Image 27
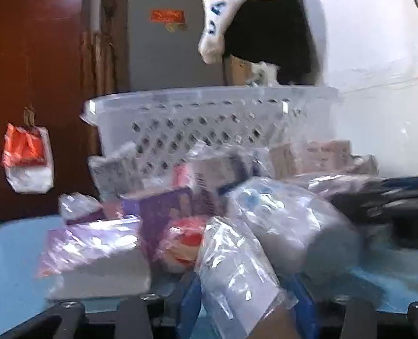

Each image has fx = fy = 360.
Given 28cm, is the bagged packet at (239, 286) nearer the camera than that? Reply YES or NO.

YES

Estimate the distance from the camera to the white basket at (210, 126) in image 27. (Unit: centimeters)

36.2

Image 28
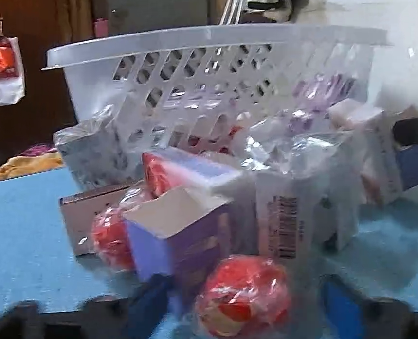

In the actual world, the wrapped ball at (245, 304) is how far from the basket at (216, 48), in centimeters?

17.9

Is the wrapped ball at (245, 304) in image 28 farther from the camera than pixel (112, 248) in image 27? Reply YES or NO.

NO

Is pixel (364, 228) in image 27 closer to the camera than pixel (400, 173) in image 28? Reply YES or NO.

YES

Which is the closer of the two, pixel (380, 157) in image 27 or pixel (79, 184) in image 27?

pixel (380, 157) in image 27

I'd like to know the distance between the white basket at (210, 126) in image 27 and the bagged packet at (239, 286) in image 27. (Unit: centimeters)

24.9

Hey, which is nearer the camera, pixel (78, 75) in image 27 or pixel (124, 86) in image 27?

pixel (78, 75) in image 27

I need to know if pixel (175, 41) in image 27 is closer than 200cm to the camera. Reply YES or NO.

NO

